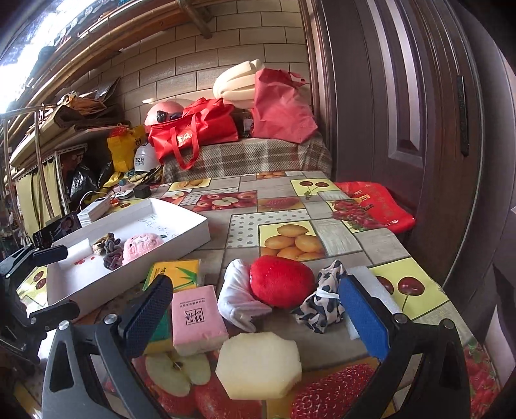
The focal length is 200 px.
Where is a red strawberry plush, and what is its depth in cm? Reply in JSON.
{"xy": [282, 282], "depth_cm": 16.9}
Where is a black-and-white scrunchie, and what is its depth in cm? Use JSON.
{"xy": [321, 309], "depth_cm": 15.5}
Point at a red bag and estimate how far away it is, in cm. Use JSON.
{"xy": [282, 115], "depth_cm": 68.4}
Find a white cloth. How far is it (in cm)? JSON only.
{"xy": [237, 306], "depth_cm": 15.9}
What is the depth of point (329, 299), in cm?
15.2
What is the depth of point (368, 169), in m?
0.74
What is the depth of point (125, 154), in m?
0.88
